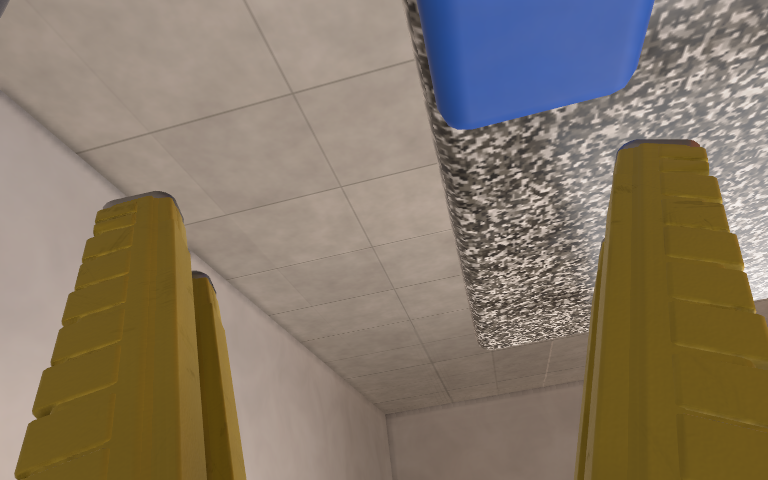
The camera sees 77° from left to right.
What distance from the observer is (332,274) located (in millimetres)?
2285

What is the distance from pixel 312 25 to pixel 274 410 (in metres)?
1.88

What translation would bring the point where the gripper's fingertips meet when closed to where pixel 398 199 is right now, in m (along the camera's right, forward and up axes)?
(0.052, 1.697, 0.152)

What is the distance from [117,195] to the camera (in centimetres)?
160.4

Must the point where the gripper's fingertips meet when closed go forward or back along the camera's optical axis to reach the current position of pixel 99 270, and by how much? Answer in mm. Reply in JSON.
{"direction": "back", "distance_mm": 40}

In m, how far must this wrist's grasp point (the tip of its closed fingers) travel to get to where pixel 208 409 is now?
0.07

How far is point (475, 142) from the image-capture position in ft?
0.89

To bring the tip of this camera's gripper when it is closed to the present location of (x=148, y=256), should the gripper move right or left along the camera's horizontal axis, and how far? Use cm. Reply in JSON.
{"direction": "left", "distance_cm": 5.7}

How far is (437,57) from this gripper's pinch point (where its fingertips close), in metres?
0.09

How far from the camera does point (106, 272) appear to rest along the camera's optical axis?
10.6 centimetres

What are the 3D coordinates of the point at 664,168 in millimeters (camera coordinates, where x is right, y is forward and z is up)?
(65, 112, 17)

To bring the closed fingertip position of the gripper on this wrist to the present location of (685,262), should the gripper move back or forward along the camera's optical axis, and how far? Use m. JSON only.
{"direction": "back", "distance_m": 0.061}

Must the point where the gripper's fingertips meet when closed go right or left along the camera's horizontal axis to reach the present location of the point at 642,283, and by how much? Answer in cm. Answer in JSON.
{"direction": "right", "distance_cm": 4.2}

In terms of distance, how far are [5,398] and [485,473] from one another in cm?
418.4

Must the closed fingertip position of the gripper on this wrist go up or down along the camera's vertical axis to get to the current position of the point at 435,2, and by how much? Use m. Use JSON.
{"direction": "up", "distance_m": 0.080}

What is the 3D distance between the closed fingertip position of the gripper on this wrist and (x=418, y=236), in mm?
1945

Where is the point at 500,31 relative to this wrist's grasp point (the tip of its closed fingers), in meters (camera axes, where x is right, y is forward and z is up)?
(0.040, 0.033, 0.074)

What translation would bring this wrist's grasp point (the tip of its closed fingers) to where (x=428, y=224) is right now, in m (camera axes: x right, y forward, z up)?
(0.184, 1.869, 0.061)

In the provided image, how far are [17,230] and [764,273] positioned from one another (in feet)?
4.89

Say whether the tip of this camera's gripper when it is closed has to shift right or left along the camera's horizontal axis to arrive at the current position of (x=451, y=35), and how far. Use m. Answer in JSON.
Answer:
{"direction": "right", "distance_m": 0.022}
